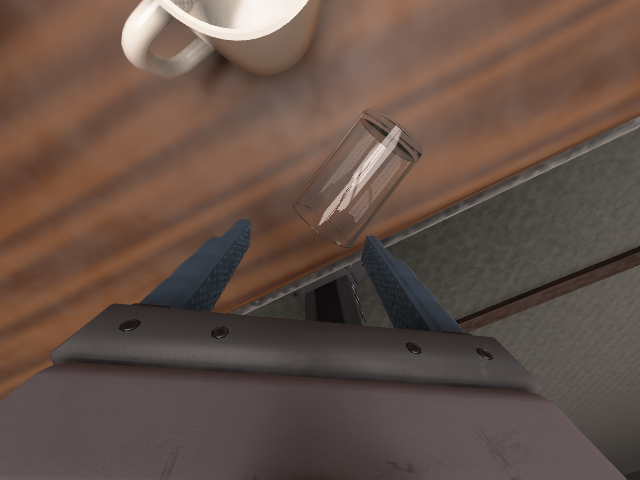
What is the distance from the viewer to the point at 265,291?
0.942 feet

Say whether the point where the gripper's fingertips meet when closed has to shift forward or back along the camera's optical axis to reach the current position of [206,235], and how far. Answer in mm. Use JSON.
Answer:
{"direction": "forward", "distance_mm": 38}

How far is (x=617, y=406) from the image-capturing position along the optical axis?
2.00 metres

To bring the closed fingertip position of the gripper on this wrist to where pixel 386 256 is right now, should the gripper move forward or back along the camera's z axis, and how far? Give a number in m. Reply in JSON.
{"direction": "back", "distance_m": 0.040}

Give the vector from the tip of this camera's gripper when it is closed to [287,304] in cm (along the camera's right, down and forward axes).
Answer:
(-16.7, 35.2, 107.4)

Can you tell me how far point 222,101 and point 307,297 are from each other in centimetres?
91.5

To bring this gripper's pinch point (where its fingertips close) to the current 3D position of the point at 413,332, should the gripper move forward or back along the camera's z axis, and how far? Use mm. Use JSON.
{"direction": "back", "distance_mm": 128}

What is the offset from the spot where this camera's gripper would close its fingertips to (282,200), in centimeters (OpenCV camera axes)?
(-2.7, -4.0, 2.7)

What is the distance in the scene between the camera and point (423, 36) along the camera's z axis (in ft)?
0.61

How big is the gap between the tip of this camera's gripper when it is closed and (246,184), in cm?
8.3

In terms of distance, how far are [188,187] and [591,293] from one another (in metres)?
2.13

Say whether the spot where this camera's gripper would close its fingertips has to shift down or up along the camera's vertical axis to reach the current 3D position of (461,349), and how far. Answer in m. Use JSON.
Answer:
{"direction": "down", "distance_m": 0.035}

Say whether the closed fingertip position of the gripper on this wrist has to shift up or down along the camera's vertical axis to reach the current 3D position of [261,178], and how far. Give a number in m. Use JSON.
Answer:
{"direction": "up", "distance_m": 0.059}

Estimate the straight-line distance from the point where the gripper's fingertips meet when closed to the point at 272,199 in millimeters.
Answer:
61

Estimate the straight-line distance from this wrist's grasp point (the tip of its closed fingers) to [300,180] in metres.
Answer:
0.06

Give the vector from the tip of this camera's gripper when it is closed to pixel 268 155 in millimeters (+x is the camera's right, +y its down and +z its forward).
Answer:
(-37, -78, 8)

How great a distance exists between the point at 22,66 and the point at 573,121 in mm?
466

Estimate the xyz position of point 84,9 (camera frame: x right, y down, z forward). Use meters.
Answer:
(-0.167, -0.163, 0.166)

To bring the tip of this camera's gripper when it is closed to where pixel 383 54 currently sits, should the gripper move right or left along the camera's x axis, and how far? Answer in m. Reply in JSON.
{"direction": "right", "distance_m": 0.061}

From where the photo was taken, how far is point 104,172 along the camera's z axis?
0.700 ft
